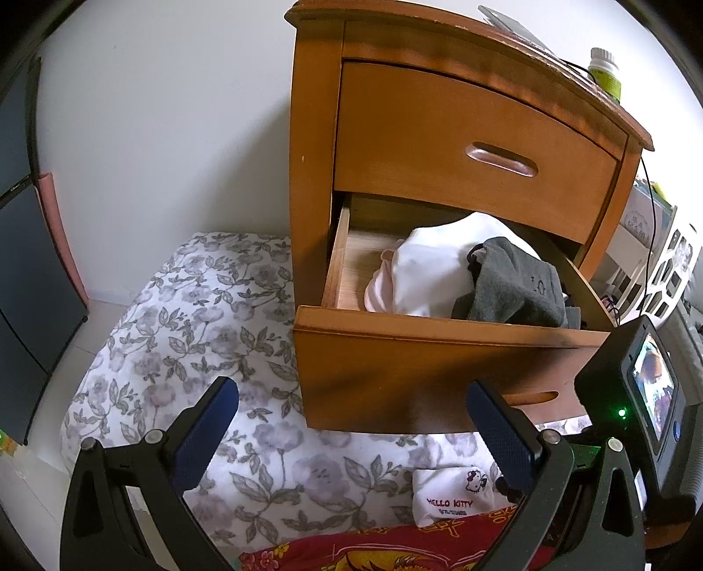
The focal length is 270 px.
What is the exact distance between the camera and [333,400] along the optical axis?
19.3 cm

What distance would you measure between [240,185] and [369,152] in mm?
538

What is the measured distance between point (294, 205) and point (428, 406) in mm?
247

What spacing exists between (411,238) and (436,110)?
0.141 m

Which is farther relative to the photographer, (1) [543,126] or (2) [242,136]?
(2) [242,136]

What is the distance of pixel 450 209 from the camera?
399 millimetres

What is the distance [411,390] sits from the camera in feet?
0.583

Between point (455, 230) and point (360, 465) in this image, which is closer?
point (455, 230)

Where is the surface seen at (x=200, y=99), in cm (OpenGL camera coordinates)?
(-39.3, 53.3, -47.4)

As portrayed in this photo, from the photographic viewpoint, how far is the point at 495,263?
0.210 metres

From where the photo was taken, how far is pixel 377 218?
0.415 meters

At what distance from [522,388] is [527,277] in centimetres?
12.8

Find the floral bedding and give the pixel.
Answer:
(185,334)

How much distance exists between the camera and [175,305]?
49.7 centimetres

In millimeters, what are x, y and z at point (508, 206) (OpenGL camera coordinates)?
(194, 117, -274)

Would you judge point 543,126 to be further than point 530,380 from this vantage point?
Yes

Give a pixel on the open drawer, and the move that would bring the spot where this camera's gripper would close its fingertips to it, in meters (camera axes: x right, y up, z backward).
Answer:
(440,369), offset (0.057, -0.008, -0.029)

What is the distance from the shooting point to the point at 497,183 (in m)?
0.257

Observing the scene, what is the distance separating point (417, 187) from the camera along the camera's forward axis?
27.4cm
